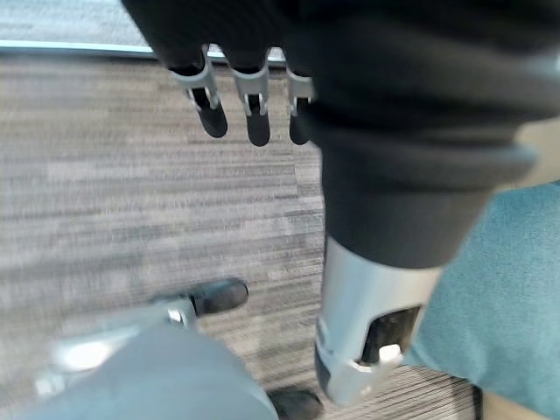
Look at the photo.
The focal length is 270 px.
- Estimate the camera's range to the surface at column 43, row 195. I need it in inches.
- 21 in
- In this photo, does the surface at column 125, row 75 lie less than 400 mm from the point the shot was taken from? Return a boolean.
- false
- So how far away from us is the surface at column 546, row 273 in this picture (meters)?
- 0.32 m
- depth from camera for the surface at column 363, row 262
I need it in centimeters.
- 7 cm
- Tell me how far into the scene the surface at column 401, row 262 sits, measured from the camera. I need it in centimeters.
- 6 cm
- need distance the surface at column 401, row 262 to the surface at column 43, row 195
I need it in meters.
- 0.69 m
